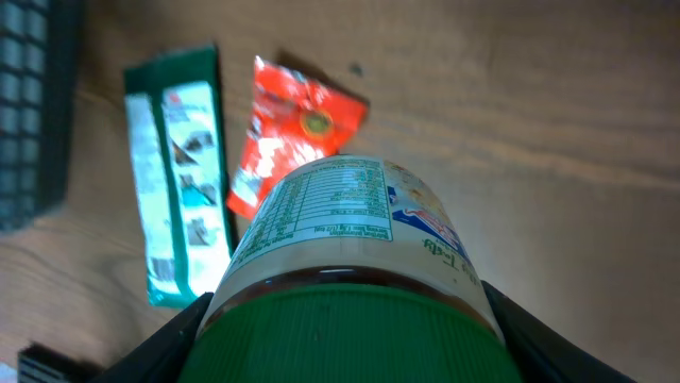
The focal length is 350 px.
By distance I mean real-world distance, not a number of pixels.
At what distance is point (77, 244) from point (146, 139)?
211mm

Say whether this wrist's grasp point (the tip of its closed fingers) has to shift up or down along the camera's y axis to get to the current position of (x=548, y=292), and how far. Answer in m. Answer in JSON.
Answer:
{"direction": "down", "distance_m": 0.056}

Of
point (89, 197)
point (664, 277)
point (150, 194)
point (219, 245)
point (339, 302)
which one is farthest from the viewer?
point (89, 197)

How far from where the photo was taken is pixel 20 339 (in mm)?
552

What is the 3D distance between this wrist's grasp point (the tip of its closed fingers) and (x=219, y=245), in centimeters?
32.2

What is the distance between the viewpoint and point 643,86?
26.5cm

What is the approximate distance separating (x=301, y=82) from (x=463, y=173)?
0.570 feet

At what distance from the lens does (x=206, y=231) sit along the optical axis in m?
0.39

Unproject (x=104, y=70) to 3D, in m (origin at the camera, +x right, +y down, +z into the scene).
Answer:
(-0.290, -0.149, 0.427)

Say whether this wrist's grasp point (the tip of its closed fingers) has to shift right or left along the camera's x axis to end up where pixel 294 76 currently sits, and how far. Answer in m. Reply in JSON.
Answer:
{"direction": "left", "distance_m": 0.040}

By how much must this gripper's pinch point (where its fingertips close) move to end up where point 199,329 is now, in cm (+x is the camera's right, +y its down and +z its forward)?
(-2.9, -0.6, -2.3)

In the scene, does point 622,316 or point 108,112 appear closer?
point 622,316

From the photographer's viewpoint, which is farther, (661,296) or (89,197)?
(89,197)

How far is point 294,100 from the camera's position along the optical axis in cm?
32.8

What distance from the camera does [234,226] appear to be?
0.40 meters

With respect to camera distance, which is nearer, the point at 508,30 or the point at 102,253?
the point at 508,30

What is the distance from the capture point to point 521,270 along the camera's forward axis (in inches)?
12.14

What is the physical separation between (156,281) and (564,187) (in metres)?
0.45

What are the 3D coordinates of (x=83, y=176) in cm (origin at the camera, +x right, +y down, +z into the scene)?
(-34.2, -1.9, 46.1)

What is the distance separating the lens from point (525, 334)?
6.3cm

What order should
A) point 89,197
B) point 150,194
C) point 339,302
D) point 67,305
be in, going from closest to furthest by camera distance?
point 339,302
point 150,194
point 89,197
point 67,305

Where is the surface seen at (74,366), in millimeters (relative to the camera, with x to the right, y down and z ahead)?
(-396, 267, 516)

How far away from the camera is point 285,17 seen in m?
0.35

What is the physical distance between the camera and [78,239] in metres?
0.48

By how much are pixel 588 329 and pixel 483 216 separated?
0.13 meters

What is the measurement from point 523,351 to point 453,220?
0.27m

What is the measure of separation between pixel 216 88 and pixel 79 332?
430 mm
